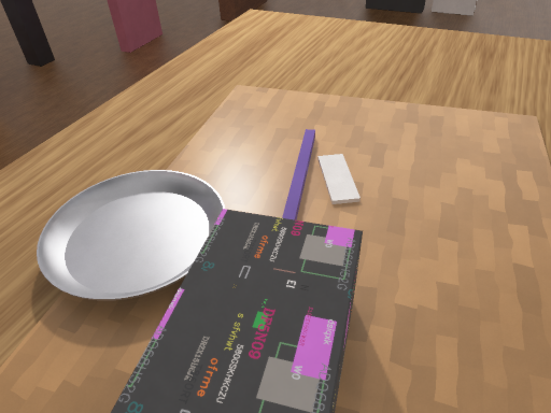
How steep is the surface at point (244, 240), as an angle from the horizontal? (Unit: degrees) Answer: 0
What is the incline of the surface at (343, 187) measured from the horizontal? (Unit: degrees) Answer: 0
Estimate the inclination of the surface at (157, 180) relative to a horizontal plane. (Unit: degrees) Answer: 43
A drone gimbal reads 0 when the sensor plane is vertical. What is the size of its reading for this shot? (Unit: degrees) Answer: 41
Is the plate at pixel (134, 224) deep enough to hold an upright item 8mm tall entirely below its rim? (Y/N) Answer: Y
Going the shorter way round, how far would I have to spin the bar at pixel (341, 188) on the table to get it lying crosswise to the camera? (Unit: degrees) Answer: 84
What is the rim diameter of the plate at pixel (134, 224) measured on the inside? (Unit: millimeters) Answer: 131
